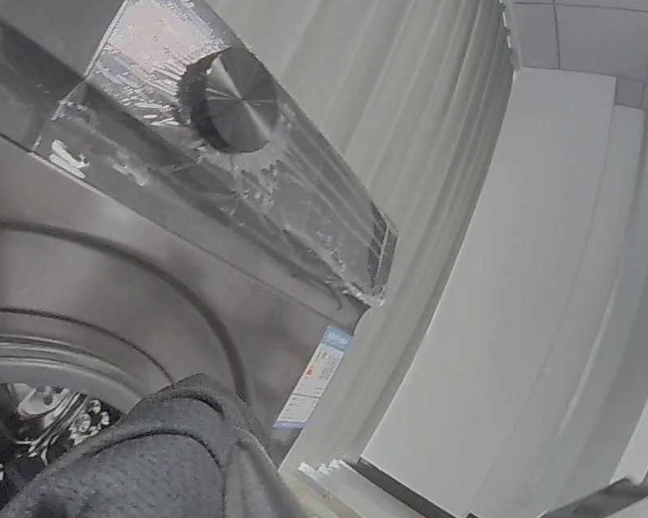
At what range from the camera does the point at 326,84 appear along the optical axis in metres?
1.110

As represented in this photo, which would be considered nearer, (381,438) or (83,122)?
(83,122)

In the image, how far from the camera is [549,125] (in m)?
2.627

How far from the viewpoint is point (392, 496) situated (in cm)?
236.4

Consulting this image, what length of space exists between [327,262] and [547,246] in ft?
8.198

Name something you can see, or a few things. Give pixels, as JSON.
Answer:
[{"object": "bunched cloth", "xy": [118, 478]}]

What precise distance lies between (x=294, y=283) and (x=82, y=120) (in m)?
0.212

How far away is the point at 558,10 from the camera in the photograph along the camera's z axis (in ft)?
7.265

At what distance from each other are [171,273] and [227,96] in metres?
0.108

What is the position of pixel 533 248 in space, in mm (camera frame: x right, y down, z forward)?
(1250, -38, 2486)

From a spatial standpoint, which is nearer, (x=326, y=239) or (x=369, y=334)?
(x=326, y=239)

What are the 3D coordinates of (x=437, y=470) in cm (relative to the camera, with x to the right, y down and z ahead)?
(68.8, 119.0, 233.3)

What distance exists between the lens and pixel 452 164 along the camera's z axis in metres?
2.109

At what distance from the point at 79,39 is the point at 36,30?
2.0 centimetres

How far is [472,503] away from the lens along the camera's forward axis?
2264 mm

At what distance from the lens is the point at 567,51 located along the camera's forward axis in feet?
8.207

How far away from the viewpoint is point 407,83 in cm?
149.0

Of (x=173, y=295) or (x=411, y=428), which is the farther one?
(x=411, y=428)
